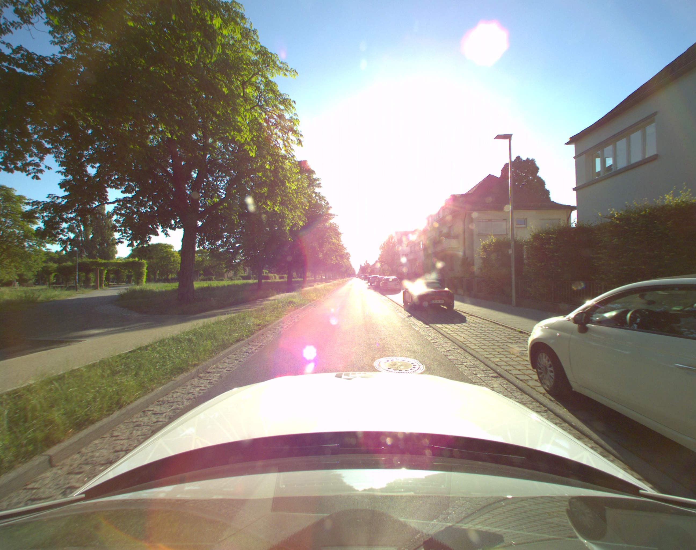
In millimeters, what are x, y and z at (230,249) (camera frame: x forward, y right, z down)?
(20742, -9740, -1874)

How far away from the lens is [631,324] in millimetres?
2427

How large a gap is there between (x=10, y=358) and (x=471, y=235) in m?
26.6

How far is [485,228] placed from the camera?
2388 centimetres

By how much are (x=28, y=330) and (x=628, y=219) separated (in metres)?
16.4

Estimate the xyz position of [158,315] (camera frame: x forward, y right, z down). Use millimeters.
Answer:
(10399, -7766, 1644)

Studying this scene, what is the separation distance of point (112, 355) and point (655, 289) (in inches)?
317

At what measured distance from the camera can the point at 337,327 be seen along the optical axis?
7.76 m

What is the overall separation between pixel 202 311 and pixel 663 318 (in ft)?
41.5

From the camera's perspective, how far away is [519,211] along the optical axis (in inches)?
935

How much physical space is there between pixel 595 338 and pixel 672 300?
28.0 inches

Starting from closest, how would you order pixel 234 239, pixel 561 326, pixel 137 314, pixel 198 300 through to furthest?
pixel 561 326 → pixel 137 314 → pixel 198 300 → pixel 234 239

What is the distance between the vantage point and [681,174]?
7553 mm

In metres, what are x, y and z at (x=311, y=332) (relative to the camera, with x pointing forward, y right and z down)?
(7.31, -1.17, 1.63)

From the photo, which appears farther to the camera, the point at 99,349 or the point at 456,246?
the point at 456,246

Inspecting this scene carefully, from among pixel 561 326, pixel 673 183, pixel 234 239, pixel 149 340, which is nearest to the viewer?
pixel 561 326

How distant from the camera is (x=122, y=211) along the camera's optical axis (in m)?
12.1

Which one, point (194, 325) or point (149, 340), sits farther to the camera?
point (194, 325)

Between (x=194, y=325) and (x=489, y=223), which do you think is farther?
(x=489, y=223)

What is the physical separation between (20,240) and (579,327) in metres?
39.2

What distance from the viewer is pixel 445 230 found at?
28.1 metres

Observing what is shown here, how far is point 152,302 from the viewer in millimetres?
13033

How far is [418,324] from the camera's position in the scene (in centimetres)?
819
